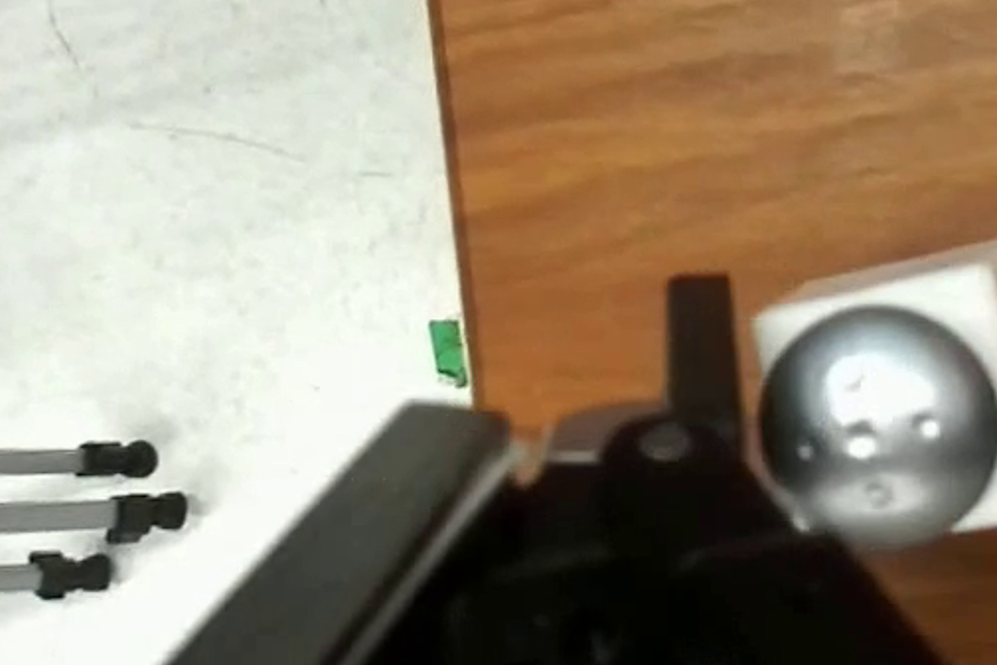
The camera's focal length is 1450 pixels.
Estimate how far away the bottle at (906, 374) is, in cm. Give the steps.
True size ≈ 3.0 cm
Opposite edges: (882, 268), (942, 533)
Size in the image = √((942 - 882)² + (533 - 268)²) = 272 px
Depth = focal length · true size / size in the image = 1450 · 3.0 / 272 = 16.0 cm
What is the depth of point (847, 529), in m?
0.161
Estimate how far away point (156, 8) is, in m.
1.104
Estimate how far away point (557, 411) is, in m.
0.241
